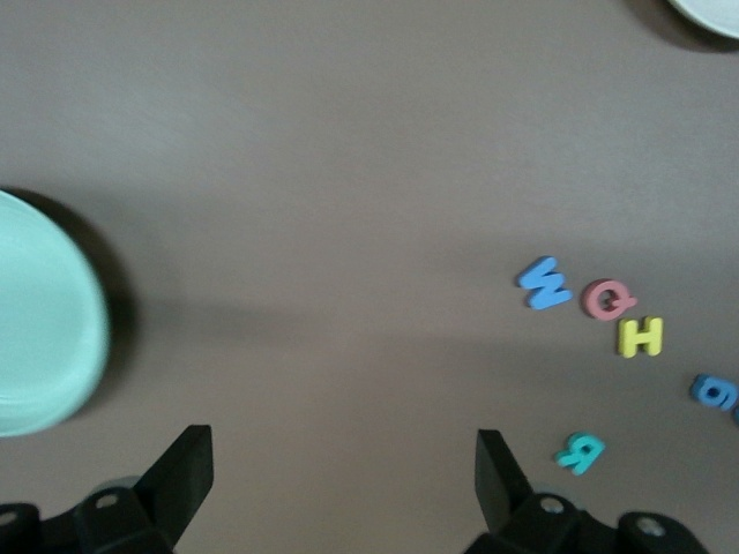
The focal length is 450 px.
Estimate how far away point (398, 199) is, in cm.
34.2
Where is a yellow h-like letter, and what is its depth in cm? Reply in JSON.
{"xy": [632, 337], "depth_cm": 36.0}
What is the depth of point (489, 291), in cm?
35.9
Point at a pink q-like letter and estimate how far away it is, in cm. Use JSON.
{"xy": [619, 300], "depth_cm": 35.5}
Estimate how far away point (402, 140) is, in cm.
33.3
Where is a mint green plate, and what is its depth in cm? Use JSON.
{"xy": [54, 334], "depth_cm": 35.5}
